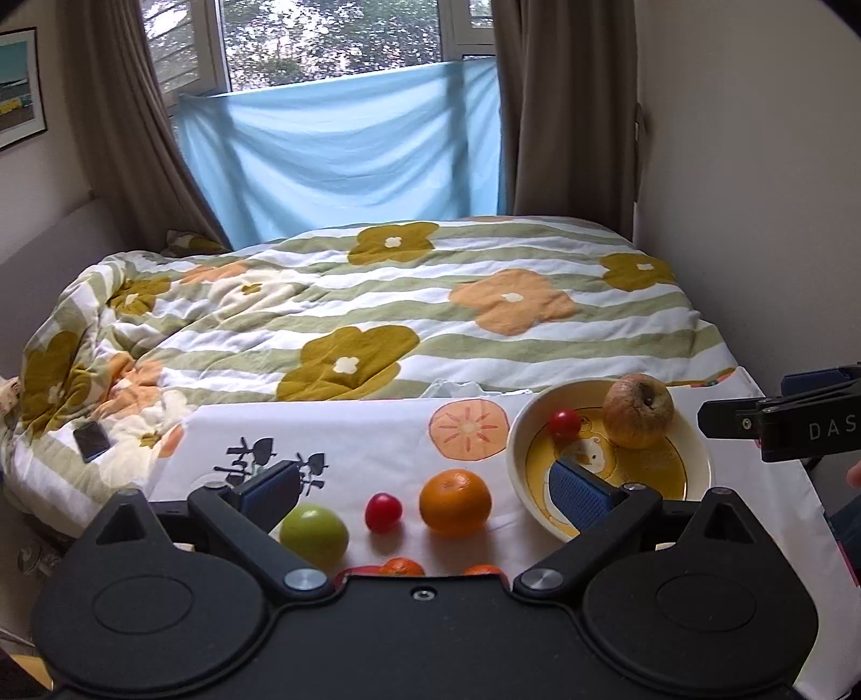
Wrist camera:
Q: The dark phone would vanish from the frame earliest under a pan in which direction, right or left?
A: right
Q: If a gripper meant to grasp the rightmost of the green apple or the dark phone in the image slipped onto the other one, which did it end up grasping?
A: the dark phone
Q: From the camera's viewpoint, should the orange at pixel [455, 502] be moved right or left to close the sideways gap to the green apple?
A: left
